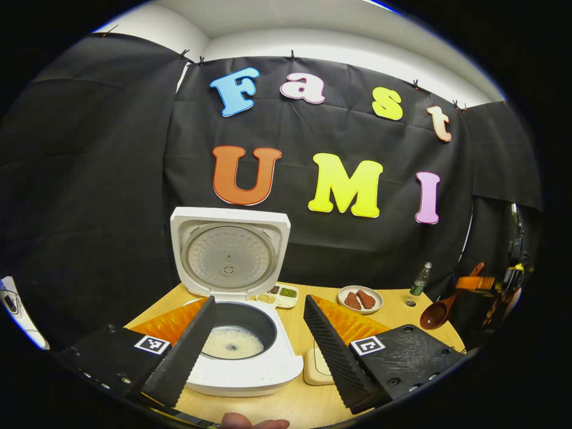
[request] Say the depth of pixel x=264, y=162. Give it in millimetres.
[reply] around 810 millimetres
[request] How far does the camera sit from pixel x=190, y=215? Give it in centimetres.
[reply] around 29.5 centimetres
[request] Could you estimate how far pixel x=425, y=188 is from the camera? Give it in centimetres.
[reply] around 73.1 centimetres
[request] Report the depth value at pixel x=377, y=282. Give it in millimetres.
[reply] around 857 millimetres
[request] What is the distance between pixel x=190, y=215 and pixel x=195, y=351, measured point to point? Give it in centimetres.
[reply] around 26.3 centimetres
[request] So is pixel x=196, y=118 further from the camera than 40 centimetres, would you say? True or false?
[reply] true
